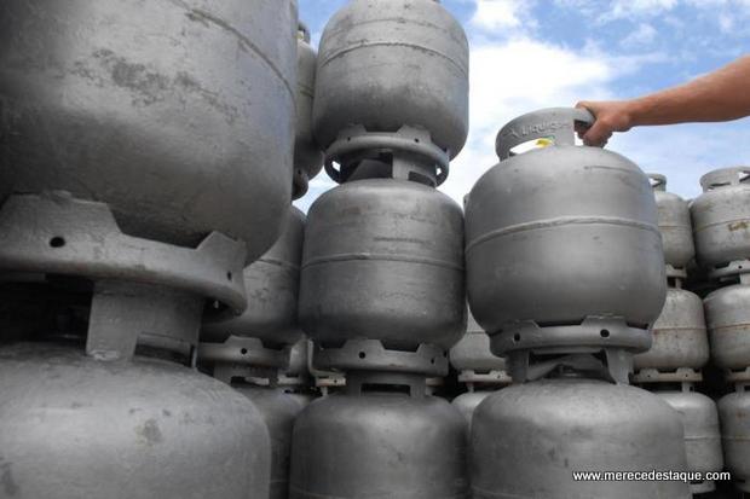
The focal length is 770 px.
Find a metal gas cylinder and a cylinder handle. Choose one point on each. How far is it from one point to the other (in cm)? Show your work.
Metal gas cylinder: at (563, 243), depth ≈ 139.5 cm
Cylinder handle: at (542, 128), depth ≈ 155.9 cm
Difference in the image plane ≈ 23.4 cm
Depth difference = 155.9 - 139.5 = 16.4 cm
Total distance = sqrt(difference in the image plane^2 + depth difference^2) = sqrt(23.4^2 + 16.4^2) = 28.6 cm
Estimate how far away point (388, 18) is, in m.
1.718
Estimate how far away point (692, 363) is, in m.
2.332
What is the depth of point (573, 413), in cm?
133.4
